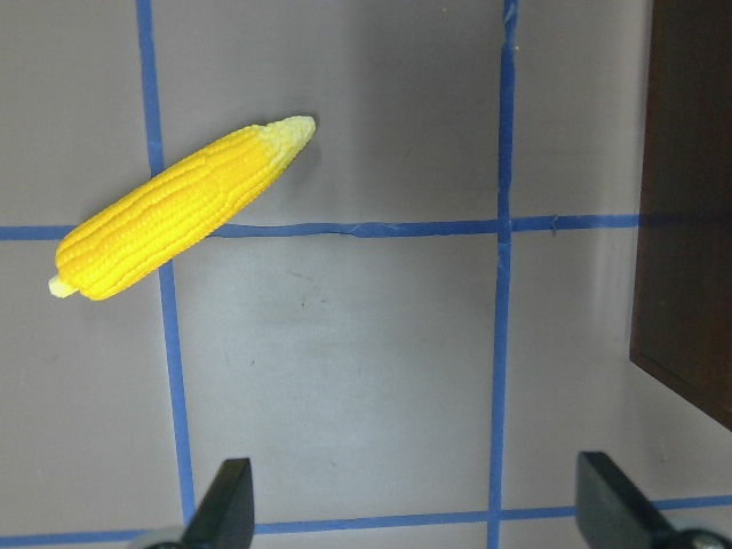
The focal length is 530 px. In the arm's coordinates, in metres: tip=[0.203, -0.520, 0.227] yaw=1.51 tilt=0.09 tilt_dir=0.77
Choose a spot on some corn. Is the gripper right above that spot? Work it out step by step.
Corn: pixel (116, 248)
Where the gripper would land: (368, 300)
Offset right in the image ~ -0.155 m
Offset up in the image ~ 0.050 m
Image right, in the arm's axes = (cos(yaw), sin(yaw)) = (cos(1.51), sin(1.51)) = (0.061, 0.998)
Image up, in the arm's axes = (-sin(yaw), cos(yaw)) = (-0.998, 0.061)
Move = offset right * image right + offset up * image up = -0.155 * (0.061, 0.998) + 0.050 * (-0.998, 0.061) = (-0.059, -0.152) m
Goal = tip + move = (0.203, -0.520) + (-0.059, -0.152) = (0.144, -0.672) m
Length of the move = sqrt((-0.059)**2 + (-0.152)**2) = 0.163 m
Lined up (within 0.02 m)? 0.163 >= 0.02, so no
